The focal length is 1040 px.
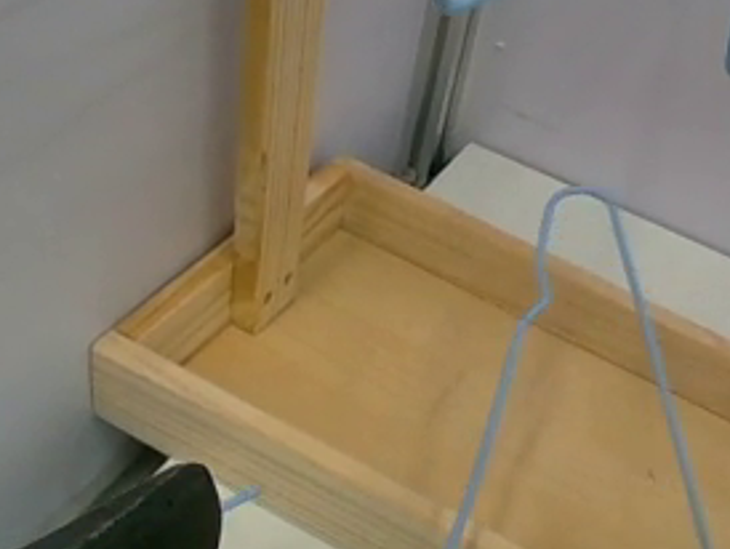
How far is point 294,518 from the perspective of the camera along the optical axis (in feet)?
1.745

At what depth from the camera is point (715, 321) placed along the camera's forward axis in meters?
0.714

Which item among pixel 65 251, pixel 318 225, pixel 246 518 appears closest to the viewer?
pixel 65 251

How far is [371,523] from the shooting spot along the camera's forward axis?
50.3 centimetres

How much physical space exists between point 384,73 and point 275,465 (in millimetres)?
331

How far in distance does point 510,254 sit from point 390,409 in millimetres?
135

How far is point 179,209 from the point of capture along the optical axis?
562 millimetres

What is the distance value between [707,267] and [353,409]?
323 mm

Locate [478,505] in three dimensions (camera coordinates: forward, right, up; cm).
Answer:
(55.5, 6.1, -12.5)

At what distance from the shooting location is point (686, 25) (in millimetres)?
706

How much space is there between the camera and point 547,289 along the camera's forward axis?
2.147 feet

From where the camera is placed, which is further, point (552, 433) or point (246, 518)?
point (552, 433)

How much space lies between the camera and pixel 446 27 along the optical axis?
0.780 metres

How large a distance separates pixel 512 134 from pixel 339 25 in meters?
0.219

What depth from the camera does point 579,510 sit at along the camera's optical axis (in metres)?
0.560

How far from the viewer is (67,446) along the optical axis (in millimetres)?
561

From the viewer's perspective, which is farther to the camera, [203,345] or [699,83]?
[699,83]

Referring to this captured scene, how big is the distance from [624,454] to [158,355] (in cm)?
26.9

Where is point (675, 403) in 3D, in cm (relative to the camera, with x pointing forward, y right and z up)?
(63.9, 19.7, -8.2)

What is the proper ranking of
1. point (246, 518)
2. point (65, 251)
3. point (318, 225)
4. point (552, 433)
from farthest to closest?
point (318, 225) → point (552, 433) → point (246, 518) → point (65, 251)

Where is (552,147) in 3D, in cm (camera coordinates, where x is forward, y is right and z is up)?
(81.0, 14.7, 9.9)

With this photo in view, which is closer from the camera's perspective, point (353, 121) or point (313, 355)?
point (313, 355)

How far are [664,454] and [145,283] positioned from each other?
31.1 centimetres
